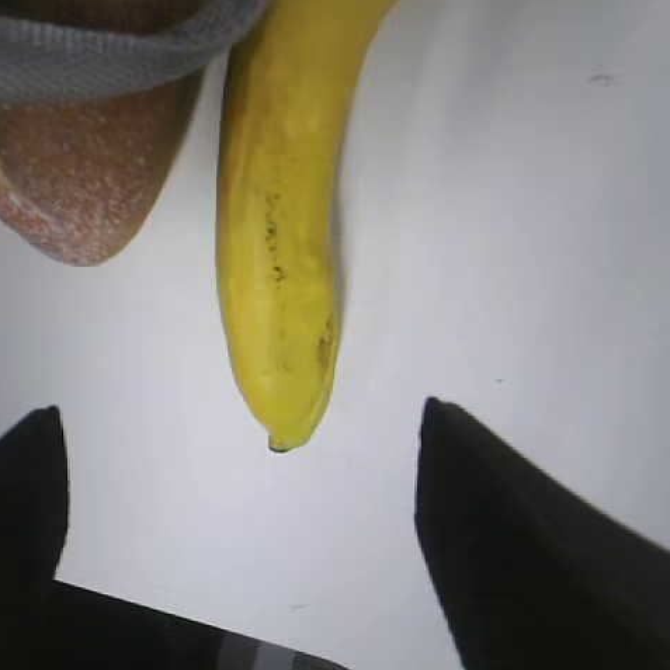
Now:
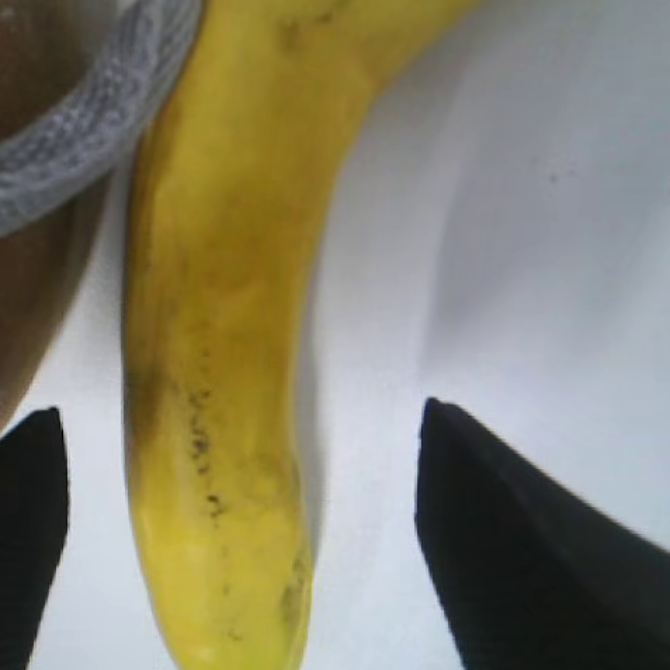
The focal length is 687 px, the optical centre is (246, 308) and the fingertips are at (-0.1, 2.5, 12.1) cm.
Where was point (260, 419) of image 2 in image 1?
[310, 217]
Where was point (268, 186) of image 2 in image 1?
[325, 55]
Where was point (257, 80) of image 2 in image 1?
out of view
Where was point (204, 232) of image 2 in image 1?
[280, 89]
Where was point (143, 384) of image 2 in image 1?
[236, 189]
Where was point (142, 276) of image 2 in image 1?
[240, 117]
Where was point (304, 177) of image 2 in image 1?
[348, 50]
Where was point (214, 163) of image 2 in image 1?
[289, 42]
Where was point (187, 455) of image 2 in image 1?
[262, 237]
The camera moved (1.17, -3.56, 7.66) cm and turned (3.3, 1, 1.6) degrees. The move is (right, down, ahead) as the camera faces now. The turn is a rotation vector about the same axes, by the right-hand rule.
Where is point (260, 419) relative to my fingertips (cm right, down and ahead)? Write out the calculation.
Match in image 1: (310, 217)
Lens distortion: small
Corrected for the turn = (310, 217) rotated by (-3.3, -1, -1.6) degrees = (296, 256)
Disparity in y = 256 - 419 = -163 px
Pixels from centre = 256 - 308 = -52 px
Depth = (focal length * move down - pixels from centre * move ahead) / disparity = (687 * (-3.56) - (-52) * 7.66) / (-163) = (-2445.72 - (-398.32)) / (-163) = -2047.4 / (-163) = 12.6 cm
Right of the camera = (x - centre x) * depth / focal length = (260 - 246) * 12.6 / 687 = 0.3 cm
Down from the camera = (y - centre y) * depth / focal length = (419 - 308) * 12.6 / 687 = 2.0 cm
From the fingertips = (right, down, depth) - fingertips = (0.3, 2.0, 12.6) - (-0.1, 2.5, 12.1) = (0.4, -0.5, 0.5) cm
Would the fingertips close on that exact spot? maybe
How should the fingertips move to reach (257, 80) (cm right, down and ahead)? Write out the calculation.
Match in image 1: out of view, so can't triangulate
Depth: about 10.5 cm
Right of the camera = (x - centre x) * depth / focal length = (257 - 246) * 10.5 / 687 = 0.2 cm
Down from the camera = (y - centre y) * depth / focal length = (80 - 308) * 10.5 / 687 = -3.5 cm
From the fingertips = (right, down, depth) - fingertips = (0.2, -3.5, 10.5) - (-0.1, 2.5, 12.1) = (0.3, -6.0, -1.6) cm
Would the fingertips close on that exact spot? no
